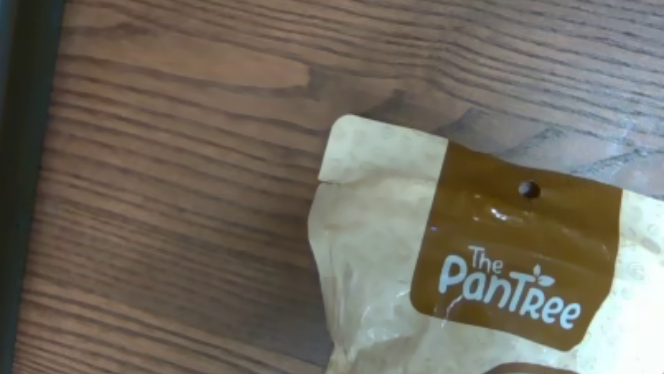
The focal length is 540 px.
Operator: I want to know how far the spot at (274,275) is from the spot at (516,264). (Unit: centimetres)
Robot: approx 10 cm
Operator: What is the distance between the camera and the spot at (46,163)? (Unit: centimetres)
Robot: The spot at (46,163) sits about 25 cm away.
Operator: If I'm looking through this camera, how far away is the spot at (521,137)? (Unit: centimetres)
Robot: It's about 20 cm away.
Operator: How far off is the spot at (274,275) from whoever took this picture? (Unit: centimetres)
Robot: Close to 23 cm.
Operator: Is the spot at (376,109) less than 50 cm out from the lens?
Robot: Yep
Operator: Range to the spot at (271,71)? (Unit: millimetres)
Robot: About 227 mm.
